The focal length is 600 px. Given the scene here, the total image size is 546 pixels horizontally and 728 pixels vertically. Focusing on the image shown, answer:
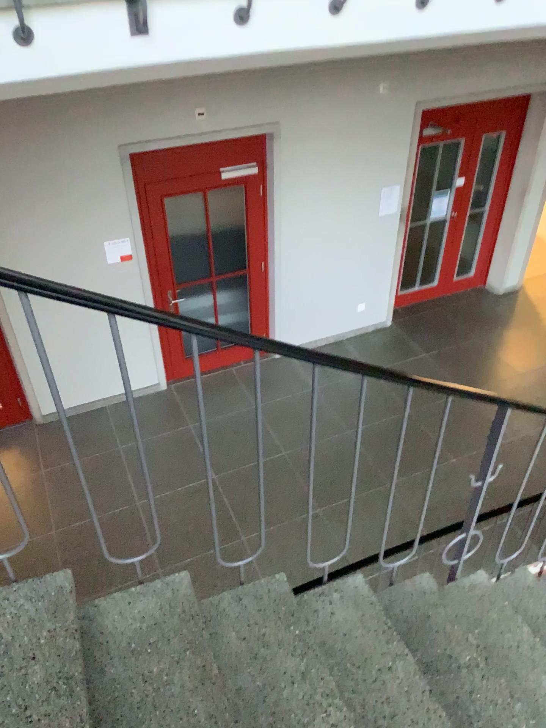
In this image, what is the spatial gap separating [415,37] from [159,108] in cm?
329

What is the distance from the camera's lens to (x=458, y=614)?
7.17 feet

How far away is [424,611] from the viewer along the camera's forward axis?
6.95 ft

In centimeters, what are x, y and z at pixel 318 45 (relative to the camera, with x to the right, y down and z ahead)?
(13, -88, 170)

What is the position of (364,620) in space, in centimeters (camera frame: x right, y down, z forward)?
(30, 86, 195)

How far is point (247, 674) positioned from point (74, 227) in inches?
161

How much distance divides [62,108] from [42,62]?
318 centimetres

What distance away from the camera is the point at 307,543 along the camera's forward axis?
2191 mm

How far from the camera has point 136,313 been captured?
1.03 metres

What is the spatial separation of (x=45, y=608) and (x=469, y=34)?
204 cm

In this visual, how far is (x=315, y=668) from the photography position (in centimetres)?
167

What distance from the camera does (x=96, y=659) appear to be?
1.49 meters

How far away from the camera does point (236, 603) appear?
1.81 metres

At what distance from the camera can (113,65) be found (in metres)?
1.58

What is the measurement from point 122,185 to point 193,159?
614 millimetres

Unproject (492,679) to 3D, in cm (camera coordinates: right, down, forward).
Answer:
(71, 105, 195)

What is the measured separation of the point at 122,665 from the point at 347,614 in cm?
78

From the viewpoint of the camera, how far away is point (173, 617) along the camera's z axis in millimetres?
1596
